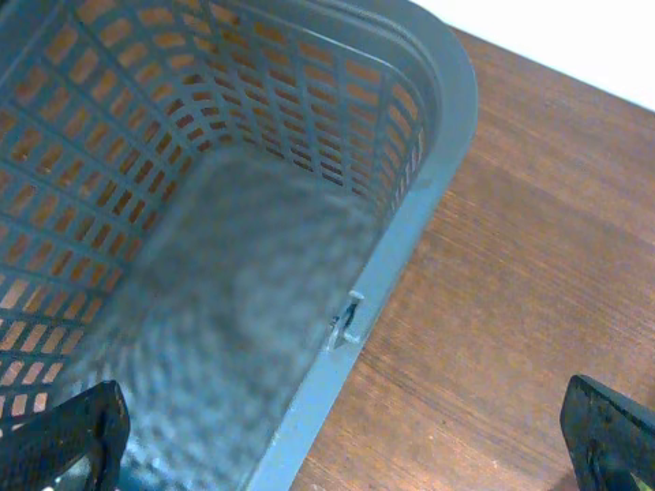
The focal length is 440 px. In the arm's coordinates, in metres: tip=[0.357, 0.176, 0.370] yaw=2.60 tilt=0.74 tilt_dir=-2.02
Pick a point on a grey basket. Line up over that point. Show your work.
Grey basket: at (187, 154)
Spot straight below the gripper: (375, 379)
Error right in the picture ≈ -0.200 m
Error up in the picture ≈ 0.233 m
Picture right, in the arm's axes = (cos(yaw), sin(yaw)) = (cos(2.60), sin(2.60)) = (-0.857, 0.516)
Picture up, in the arm's axes = (-sin(yaw), cos(yaw)) = (-0.516, -0.857)
Move = error right × picture right + error up × picture up = -0.200 × (-0.857, 0.516) + 0.233 × (-0.516, -0.857) = (0.051, -0.303) m
Goal = tip + move = (0.357, 0.176) + (0.051, -0.303) = (0.408, -0.127) m
Length of the move = √(0.051² + (-0.303)²) = 0.307 m
Lined up before the move (within 0.02 m)? 0.307 ≥ 0.02, so no
